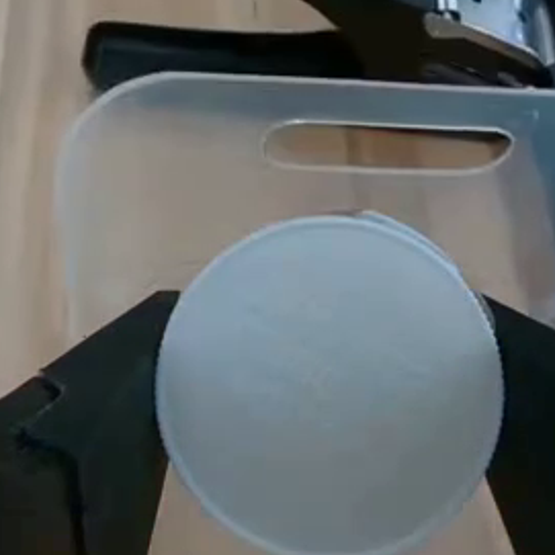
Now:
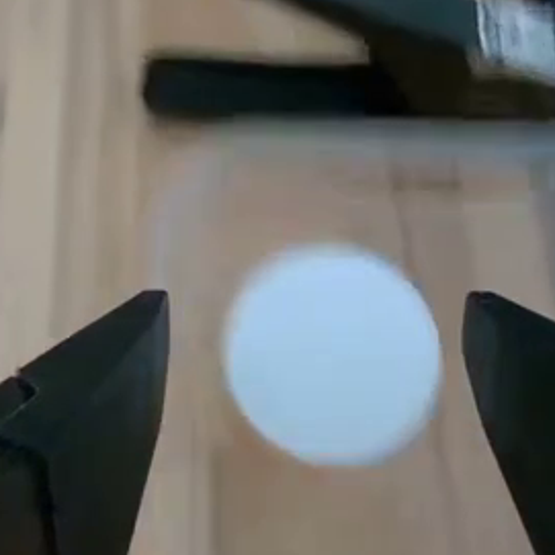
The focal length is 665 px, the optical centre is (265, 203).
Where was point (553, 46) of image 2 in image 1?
[516, 13]
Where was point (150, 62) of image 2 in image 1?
[94, 28]
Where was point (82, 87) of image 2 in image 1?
[23, 56]
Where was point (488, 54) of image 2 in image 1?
[444, 8]
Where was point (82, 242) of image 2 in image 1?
[12, 216]
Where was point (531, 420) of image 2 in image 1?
on the gripper
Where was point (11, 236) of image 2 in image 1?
out of view
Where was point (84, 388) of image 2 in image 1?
on the gripper
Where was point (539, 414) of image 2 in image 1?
on the gripper
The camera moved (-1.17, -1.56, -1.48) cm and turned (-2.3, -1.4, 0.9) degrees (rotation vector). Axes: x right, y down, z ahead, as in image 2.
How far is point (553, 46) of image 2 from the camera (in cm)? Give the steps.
Match in image 1: (516, 13)
Lens distortion: small
Corrected for the turn = (516, 13) rotated by (2.3, 1.4, -0.9) degrees = (535, -22)
Disparity in y = -22 - 46 = -68 px
Pixels from centre = -22 - 203 = -225 px
Depth = (focal length × move down - pixels from centre × move ahead) / disparity = (665 × (-1.56) - (-225) × (-1.48)) / (-68) = (-1037.4 - 333) / (-68) = -1370.4 / (-68) = 20.2 cm
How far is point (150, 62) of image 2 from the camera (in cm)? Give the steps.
Match in image 1: (94, 28)
Lens distortion: small
Corrected for the turn = (94, 28) rotated by (2.3, 1.4, -0.9) degrees = (106, 3)
Disparity in y = 3 - 62 = -59 px
Pixels from centre = 3 - 203 = -200 px
Depth = (focal length × move down - pixels from centre × move ahead) / disparity = (665 × (-1.56) - (-200) × (-1.48)) / (-59) = (-1037.4 - 296) / (-59) = -1333.4 / (-59) = 22.6 cm
